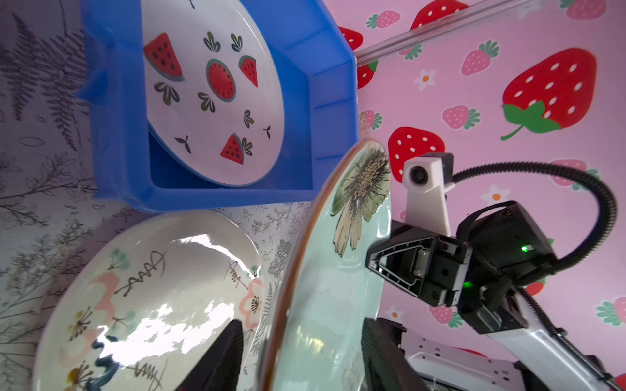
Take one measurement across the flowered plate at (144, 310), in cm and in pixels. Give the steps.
True size ~ 18.9 cm
Edge pixels: (60, 300), (259, 300)
Apparent size = 259 - 60 = 199 px
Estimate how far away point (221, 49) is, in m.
0.248
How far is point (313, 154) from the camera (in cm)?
44.3
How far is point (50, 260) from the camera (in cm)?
14.8
